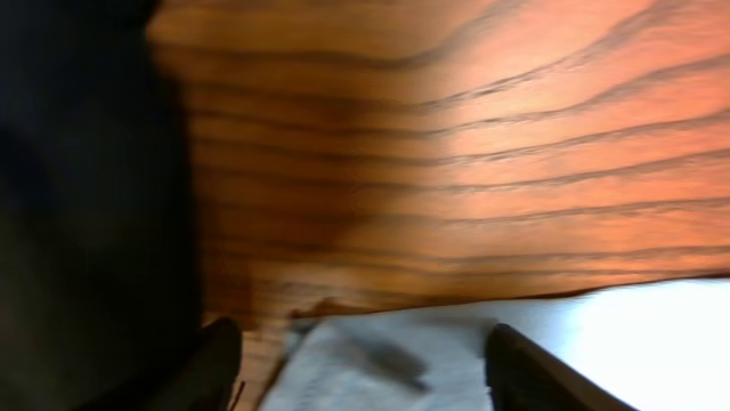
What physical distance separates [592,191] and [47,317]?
129mm

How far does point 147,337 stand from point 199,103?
59mm

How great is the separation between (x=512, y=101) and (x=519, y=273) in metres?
0.04

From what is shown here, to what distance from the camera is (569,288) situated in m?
0.10

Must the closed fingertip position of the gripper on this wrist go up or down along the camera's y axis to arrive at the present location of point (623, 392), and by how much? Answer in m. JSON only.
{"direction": "down", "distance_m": 0.018}

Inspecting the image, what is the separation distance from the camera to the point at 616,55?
83mm

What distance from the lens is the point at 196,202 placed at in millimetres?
96

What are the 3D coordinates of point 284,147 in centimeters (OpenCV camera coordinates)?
(-2.0, -1.5, 9.2)

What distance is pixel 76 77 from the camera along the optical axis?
0.07m

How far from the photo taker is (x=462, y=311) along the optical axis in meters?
0.10

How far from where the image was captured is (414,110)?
0.09m

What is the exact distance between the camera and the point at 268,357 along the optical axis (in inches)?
4.16

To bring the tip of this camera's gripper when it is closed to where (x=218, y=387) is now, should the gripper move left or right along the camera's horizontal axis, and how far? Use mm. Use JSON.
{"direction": "left", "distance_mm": 32}

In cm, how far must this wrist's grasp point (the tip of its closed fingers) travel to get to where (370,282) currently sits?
1.4

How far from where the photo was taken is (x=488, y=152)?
8.9cm

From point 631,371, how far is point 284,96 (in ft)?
0.38

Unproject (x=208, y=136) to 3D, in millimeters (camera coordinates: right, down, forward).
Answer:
(-39, -18, 92)

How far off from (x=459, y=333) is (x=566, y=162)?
52 mm

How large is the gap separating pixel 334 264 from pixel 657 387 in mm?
95

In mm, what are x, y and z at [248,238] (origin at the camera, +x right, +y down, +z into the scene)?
(-31, 8, 97)

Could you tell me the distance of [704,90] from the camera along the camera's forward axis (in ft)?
0.27

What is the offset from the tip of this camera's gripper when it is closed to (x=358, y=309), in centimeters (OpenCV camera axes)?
(-0.1, -0.6, 0.5)
